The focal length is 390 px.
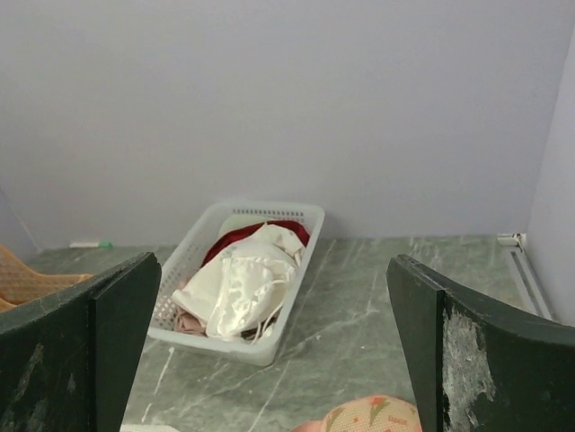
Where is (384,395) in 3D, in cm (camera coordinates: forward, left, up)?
(51.4, -12.8, -23.7)

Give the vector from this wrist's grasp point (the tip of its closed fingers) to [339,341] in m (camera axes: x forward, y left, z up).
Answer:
(0.501, -0.092, -0.191)

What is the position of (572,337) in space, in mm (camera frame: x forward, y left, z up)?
(67, -50, -21)

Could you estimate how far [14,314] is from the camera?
88mm

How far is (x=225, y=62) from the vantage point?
66.9cm

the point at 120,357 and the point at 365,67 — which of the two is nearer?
the point at 120,357

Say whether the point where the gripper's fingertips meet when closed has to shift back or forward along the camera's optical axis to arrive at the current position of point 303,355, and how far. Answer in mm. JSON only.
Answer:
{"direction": "forward", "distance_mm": 489}

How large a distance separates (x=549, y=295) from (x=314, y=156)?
1.586 ft

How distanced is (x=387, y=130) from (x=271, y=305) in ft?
1.197

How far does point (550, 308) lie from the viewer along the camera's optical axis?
0.657 m

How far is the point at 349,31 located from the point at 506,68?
9.89 inches

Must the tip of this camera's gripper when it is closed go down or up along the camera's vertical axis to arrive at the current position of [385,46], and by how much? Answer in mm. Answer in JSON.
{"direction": "up", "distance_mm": 284}

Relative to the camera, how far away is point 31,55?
2.368ft

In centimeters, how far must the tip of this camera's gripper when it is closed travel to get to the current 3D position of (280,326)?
44.3

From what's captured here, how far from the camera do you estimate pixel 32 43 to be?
2.320ft

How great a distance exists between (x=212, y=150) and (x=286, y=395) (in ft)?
1.538

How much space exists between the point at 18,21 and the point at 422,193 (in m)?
0.807

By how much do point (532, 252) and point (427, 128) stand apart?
324 mm

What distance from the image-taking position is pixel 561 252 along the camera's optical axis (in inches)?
24.63

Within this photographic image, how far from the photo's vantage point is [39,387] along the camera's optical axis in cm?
7.8

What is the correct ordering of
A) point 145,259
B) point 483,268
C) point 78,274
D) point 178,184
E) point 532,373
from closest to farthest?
point 532,373 < point 145,259 < point 483,268 < point 178,184 < point 78,274

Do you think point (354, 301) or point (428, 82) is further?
point (354, 301)

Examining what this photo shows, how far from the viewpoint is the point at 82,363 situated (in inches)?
3.73

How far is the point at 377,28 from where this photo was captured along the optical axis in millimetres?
596

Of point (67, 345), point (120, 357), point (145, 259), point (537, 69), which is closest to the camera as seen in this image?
point (67, 345)

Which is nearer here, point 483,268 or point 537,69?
point 537,69

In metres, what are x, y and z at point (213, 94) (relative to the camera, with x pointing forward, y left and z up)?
(0.709, 0.135, 0.220)
